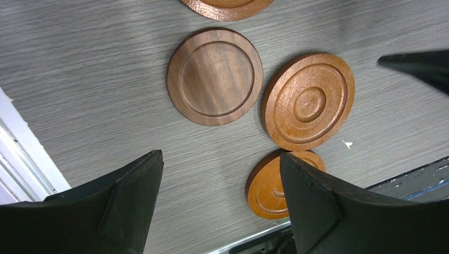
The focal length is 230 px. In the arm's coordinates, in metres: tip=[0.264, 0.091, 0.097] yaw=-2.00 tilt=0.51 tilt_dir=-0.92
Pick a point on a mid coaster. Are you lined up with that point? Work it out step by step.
Mid coaster: pixel (215, 71)
Going straight down, the gripper lands at: (200, 114)
Offset right in the image ≈ 0.015 m
Offset up in the image ≈ 0.039 m
Image right, in the arm's axes = (cos(yaw), sin(yaw)) = (cos(-2.00), sin(-2.00)) = (-0.416, -0.909)
Image up, in the arm's axes = (-sin(yaw), cos(yaw)) = (0.909, -0.416)
Move = offset right × image right + offset up × image up = 0.015 × (-0.416, -0.909) + 0.039 × (0.909, -0.416) = (0.029, -0.030) m
Target = tip + move = (0.264, 0.091) + (0.029, -0.030) = (0.293, 0.061) m
Length of the move = √(0.029² + (-0.030)²) = 0.042 m
Lined up (within 0.02 m)? 0.042 ≥ 0.02, so no
